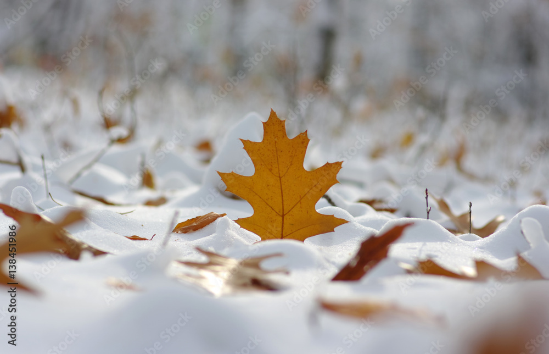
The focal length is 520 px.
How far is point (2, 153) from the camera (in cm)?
62.2
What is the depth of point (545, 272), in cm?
34.6
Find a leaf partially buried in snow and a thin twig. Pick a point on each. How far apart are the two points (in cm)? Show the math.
Leaf partially buried in snow: at (480, 271), depth ≈ 33.3 cm
Thin twig: at (46, 181), depth ≈ 54.4 cm
Gap across the image ≈ 37.2 cm
Depth gap = 54.4 - 33.3 = 21.1 cm
Distance = √(gap across the image² + depth gap²) = √(37.2² + 21.1²) = 42.8 cm
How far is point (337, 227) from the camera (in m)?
0.449
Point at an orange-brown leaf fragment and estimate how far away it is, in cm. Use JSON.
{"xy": [284, 187], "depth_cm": 43.0}
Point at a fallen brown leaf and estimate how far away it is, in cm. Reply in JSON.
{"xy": [375, 309], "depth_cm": 27.5}
